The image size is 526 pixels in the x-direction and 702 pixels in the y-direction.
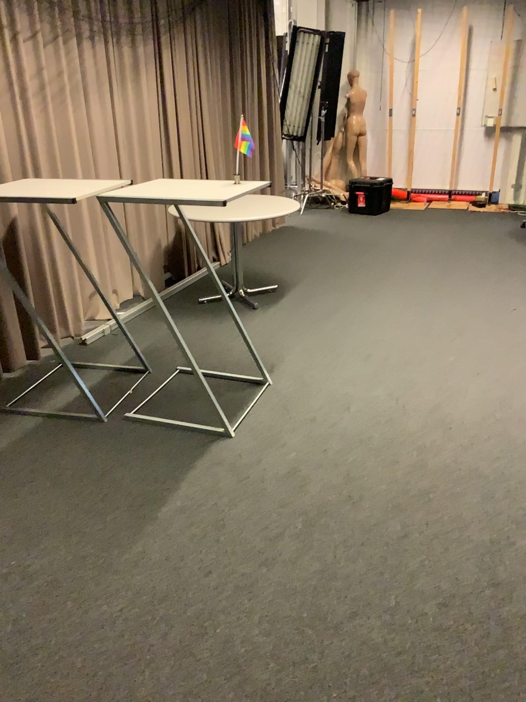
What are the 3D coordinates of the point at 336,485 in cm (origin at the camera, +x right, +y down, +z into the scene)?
(31, 58, 240)

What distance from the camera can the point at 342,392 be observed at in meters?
3.13

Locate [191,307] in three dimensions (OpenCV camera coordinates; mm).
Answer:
(-535, -276, 4449)

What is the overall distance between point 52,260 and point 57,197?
760 millimetres

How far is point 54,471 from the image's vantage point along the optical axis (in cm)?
251

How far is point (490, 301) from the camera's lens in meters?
4.42

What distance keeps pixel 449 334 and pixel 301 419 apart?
1.49 m

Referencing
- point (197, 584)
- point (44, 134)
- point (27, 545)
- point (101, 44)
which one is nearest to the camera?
point (197, 584)

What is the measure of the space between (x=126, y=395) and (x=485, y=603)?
2024 millimetres

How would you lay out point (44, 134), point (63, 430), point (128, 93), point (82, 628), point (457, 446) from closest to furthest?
1. point (82, 628)
2. point (457, 446)
3. point (63, 430)
4. point (44, 134)
5. point (128, 93)

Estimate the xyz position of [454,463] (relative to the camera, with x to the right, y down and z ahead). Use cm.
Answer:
(83, 52, 251)

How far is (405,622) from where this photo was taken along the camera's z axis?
1.76 meters

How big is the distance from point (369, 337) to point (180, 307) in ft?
4.88

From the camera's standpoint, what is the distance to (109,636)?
1.73m

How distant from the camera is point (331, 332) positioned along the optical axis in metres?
3.92

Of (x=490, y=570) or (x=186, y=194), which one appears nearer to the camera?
(x=490, y=570)

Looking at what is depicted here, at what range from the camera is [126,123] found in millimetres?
4168

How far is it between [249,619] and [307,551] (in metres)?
0.35

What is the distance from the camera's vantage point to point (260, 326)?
13.3 feet

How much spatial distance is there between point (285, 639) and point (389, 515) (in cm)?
68

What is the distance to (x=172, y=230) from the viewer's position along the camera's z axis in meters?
4.86

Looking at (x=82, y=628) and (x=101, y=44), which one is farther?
(x=101, y=44)

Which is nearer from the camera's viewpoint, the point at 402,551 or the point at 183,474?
the point at 402,551
